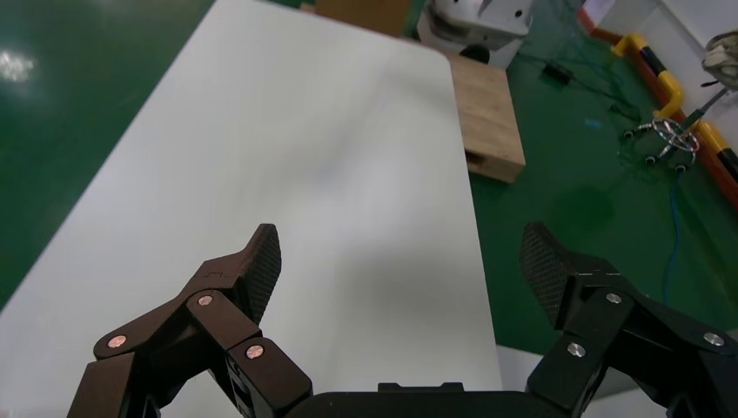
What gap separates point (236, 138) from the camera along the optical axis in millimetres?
588

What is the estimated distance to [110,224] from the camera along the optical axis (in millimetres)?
455

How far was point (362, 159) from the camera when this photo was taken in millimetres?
635

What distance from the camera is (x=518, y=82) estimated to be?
203.5 centimetres

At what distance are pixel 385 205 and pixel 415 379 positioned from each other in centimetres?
25.1

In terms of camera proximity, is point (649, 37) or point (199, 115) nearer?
point (199, 115)

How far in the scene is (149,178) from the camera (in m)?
0.51

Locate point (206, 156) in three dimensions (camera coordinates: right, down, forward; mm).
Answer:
(-239, -84, 553)

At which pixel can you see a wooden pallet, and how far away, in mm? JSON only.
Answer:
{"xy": [493, 112], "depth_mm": 1576}

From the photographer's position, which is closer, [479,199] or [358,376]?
[358,376]

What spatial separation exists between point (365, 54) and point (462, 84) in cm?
92.6

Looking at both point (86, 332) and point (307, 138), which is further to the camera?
point (307, 138)

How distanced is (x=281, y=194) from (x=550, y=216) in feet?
4.23

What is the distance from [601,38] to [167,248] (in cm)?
311.5

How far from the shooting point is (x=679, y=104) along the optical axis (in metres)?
2.09

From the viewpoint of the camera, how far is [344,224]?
0.55 metres

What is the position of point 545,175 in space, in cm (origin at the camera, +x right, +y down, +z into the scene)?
(76.8, -16.7, 165.5)

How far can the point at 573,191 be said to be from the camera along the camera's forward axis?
1657 millimetres
